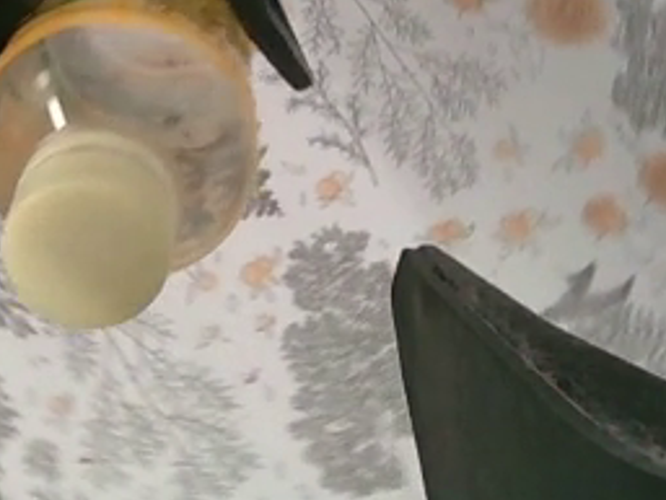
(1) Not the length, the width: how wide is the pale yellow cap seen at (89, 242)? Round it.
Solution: 1 inch
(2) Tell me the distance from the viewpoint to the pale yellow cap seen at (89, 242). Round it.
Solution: 7 inches
